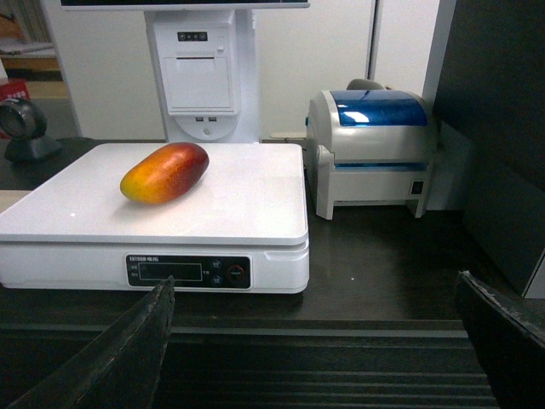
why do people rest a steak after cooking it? resting helps the meat hold on to its juices when it's cut.
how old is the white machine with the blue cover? can't tell from the photo
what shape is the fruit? a rounded oval
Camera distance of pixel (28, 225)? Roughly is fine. 37 centimeters from the camera.
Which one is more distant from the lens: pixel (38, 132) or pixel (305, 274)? Pixel (38, 132) is farther.
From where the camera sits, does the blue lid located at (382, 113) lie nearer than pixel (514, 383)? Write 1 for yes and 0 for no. 0
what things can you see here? there's a mango-like fruit on a white scale, a white machine with a blue cover, a dark counter and part of a gripper.
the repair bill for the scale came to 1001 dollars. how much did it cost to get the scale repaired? the repair cost 1001 dollars.
